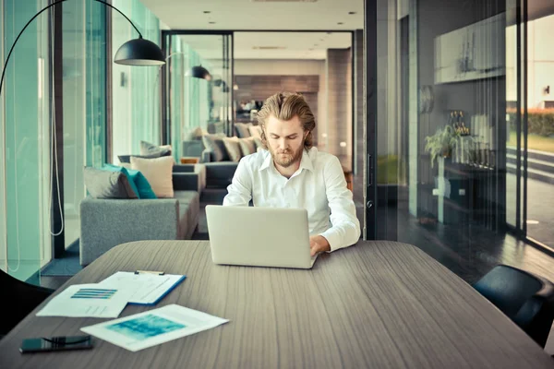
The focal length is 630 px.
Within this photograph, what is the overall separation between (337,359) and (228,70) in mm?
9440

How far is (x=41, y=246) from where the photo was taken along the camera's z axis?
4.91 m

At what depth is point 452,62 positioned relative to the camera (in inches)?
155

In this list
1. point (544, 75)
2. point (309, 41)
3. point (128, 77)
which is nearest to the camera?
point (544, 75)

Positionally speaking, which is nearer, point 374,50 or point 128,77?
point 374,50

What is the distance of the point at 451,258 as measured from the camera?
4094 mm

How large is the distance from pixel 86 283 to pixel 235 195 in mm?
1085

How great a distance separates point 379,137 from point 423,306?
8.91 feet

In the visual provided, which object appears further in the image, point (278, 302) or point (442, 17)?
point (442, 17)

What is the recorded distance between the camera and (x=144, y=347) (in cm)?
138

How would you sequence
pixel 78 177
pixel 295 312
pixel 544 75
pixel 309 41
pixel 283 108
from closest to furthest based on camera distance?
pixel 295 312 → pixel 283 108 → pixel 544 75 → pixel 78 177 → pixel 309 41

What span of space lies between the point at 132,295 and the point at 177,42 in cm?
909

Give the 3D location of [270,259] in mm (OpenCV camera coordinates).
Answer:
(-23, 246, 2076)

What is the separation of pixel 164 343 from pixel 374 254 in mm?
1096

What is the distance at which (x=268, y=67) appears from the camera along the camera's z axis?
17938 millimetres

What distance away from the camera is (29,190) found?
4473 millimetres

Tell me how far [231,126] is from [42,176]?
5875mm

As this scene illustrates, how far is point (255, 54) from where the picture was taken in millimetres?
16719

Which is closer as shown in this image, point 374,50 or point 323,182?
point 323,182

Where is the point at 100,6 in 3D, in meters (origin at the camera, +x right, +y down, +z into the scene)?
(-1.79, -1.80, 6.42)

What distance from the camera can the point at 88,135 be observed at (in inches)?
239

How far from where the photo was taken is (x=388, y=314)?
1.62 meters

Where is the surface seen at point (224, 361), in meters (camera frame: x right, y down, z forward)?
(-0.11, 0.36, 1.31)
